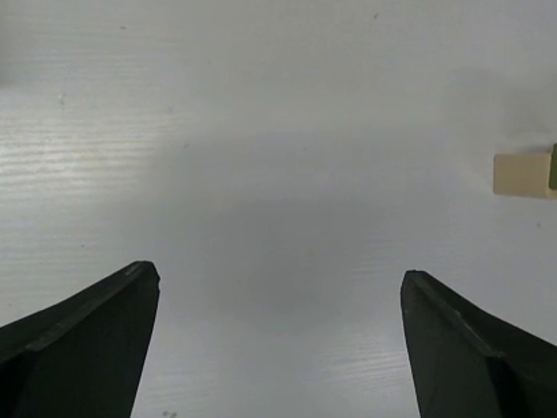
Q1. How far is pixel [235, 27] from me, looking through this camera? Reply in plain English.
A1. Maybe 34.5 centimetres.

Q2. How far is pixel [386, 386] from me, looking through this camera? Reply in plain English.
A2. Maybe 38.7 centimetres.

Q3. How far is pixel [545, 286] from me, looking through this camera? Reply in plain English.
A3. Maybe 40.9 centimetres.

Q4. How far is pixel [376, 197] from me, looking through this camera? Reply in plain English.
A4. Maybe 37.4 centimetres.

